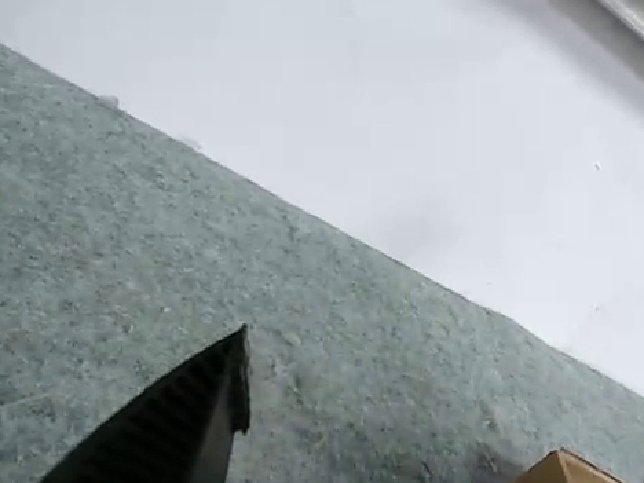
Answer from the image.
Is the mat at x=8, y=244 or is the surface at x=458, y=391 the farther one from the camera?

The surface at x=458, y=391

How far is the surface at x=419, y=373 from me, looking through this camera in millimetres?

412mm

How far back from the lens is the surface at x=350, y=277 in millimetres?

451mm

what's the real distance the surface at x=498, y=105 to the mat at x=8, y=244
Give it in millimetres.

338mm

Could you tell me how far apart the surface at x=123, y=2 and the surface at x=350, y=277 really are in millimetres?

238mm

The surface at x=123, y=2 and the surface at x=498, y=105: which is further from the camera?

The surface at x=498, y=105

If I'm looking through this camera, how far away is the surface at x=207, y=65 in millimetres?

420mm

